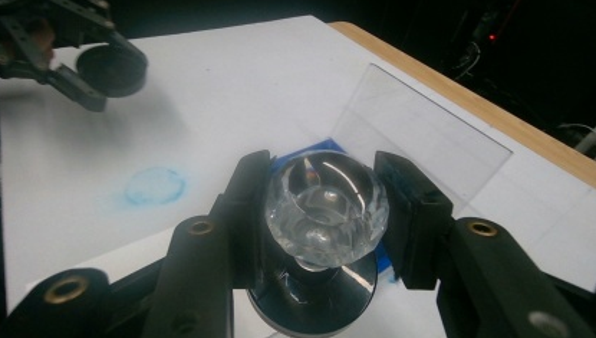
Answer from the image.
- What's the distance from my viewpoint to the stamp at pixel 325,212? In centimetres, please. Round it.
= 9
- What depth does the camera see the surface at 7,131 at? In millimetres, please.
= 296
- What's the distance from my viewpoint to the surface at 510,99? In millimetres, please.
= 1715
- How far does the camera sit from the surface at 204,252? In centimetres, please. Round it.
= 6
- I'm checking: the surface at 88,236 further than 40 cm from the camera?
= no
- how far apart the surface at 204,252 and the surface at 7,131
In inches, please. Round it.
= 14
